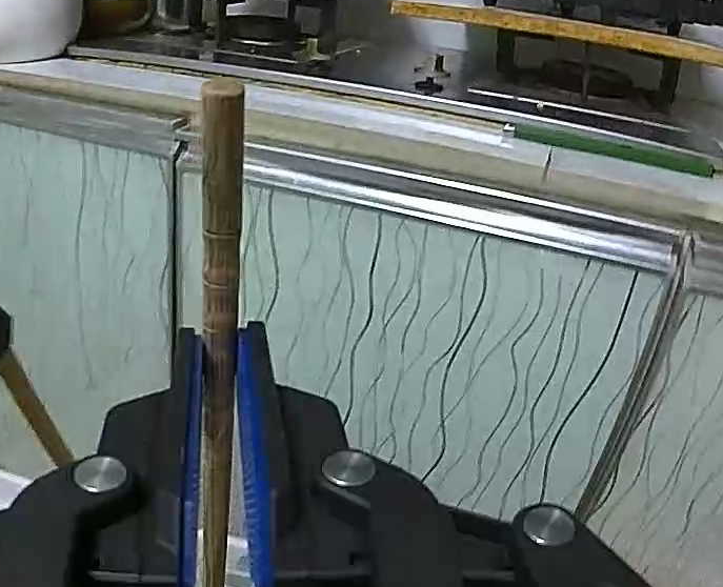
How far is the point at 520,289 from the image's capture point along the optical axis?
1.672 ft

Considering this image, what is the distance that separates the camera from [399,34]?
1.017 m

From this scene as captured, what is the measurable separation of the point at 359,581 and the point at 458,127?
1.586 ft

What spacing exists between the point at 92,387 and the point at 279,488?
0.747 meters

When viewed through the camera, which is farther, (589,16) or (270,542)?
(589,16)

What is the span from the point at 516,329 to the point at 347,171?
0.624ft

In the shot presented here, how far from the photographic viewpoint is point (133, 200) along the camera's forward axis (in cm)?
60.7

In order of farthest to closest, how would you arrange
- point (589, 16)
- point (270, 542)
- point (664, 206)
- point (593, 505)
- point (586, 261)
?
point (589, 16) > point (593, 505) > point (586, 261) > point (664, 206) > point (270, 542)

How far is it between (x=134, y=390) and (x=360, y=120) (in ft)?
1.387

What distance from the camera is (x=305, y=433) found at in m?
0.097

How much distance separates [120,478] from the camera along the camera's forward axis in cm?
7.8

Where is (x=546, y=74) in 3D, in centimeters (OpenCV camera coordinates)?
(23.4, -25.3, 73.4)

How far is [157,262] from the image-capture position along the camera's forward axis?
2.062ft

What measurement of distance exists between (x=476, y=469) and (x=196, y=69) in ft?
1.603

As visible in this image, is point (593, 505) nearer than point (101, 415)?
Yes

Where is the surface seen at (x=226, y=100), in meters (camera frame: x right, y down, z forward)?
(-0.018, -0.026, 0.084)

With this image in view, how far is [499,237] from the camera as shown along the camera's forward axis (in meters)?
0.498

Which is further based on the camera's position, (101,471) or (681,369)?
(681,369)

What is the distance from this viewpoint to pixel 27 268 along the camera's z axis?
710 millimetres

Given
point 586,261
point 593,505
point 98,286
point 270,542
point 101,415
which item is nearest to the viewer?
point 270,542

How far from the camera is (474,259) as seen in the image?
513 millimetres

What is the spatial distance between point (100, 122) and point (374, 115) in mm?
272

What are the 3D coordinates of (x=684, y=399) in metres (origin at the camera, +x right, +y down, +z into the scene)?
(0.268, 0.093, 0.480)
